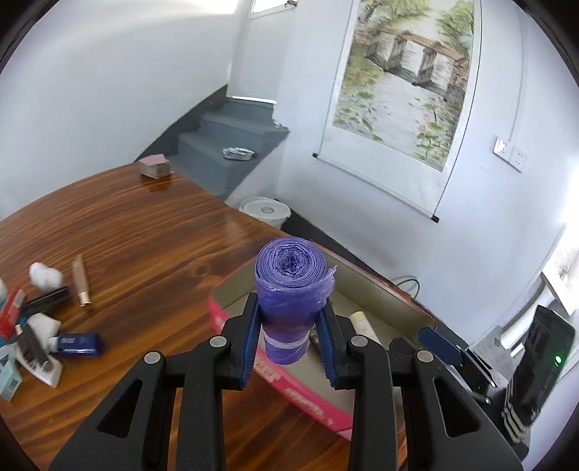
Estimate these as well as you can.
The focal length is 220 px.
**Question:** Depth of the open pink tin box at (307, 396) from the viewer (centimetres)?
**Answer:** 16.2

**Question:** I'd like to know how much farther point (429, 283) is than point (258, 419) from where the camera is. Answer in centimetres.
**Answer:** 82.9

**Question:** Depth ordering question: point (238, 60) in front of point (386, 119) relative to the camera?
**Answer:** nope

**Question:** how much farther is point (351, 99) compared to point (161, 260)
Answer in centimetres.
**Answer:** 64.9

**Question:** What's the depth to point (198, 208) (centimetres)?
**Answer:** 45.5

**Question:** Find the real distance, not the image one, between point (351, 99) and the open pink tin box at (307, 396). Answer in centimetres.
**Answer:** 124.8

